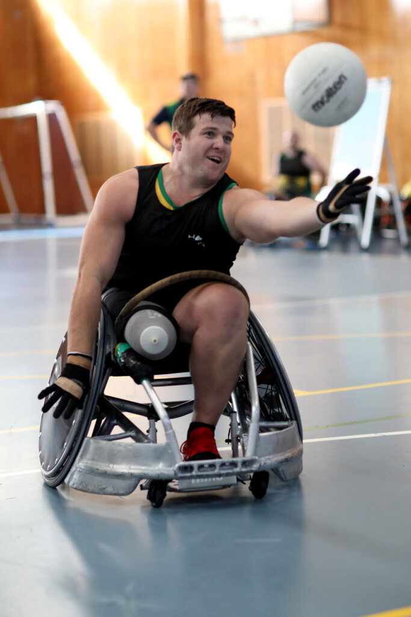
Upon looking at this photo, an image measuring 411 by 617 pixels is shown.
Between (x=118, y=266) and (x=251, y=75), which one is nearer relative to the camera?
(x=118, y=266)

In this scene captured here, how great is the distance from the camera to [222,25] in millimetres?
37187

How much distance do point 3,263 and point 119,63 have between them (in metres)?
20.1

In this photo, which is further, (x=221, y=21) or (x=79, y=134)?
(x=79, y=134)

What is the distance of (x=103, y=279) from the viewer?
566 centimetres

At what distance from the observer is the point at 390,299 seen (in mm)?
14344

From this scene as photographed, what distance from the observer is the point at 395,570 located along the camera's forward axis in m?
4.23

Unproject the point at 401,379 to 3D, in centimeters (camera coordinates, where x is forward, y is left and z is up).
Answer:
(877, -97, -35)

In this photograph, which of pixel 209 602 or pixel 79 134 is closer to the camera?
pixel 209 602

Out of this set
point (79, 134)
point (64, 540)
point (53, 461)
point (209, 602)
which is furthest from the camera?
point (79, 134)

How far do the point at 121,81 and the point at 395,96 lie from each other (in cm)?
1089

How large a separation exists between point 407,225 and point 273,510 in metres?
23.4

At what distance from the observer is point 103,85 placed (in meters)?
42.0

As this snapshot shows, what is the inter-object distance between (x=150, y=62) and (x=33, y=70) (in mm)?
5556

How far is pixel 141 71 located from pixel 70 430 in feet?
116

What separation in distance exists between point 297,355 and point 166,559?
18.6 ft

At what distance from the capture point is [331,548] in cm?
455

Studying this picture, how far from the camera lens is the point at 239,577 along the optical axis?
13.7 ft

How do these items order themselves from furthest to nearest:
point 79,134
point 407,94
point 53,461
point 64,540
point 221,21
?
point 79,134 → point 221,21 → point 407,94 → point 53,461 → point 64,540

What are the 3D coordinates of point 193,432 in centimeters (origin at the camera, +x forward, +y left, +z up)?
(549, 4, -38)

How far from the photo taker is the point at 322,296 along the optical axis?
14.9m

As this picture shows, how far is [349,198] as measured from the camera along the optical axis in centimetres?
461

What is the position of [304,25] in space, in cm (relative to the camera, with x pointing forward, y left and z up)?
(3412, -191, 543)
